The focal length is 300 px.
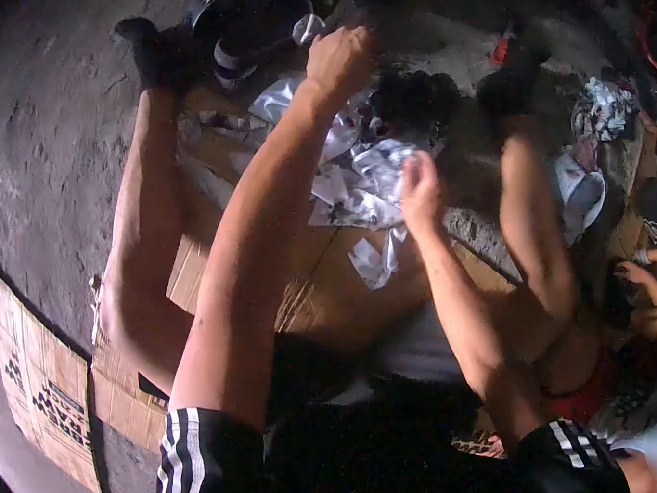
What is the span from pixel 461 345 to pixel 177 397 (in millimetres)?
368

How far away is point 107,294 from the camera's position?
1.179 ft

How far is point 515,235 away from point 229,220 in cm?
49.4

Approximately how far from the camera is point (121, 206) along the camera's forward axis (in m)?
0.386

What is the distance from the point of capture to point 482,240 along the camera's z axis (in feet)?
1.851

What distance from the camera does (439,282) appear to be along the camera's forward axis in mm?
426

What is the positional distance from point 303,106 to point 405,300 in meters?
0.382

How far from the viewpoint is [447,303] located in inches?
16.15

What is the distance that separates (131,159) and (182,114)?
0.430 feet

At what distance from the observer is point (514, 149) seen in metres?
0.480

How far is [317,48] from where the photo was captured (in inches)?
12.33

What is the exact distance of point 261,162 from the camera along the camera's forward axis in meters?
0.252

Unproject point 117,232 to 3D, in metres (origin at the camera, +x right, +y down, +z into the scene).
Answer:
(-0.338, -0.027, 0.384)

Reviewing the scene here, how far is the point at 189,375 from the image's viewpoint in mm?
186

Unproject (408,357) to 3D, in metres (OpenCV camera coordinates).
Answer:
(0.141, 0.200, 0.490)

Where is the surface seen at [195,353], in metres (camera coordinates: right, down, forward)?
(-0.101, 0.077, 0.195)
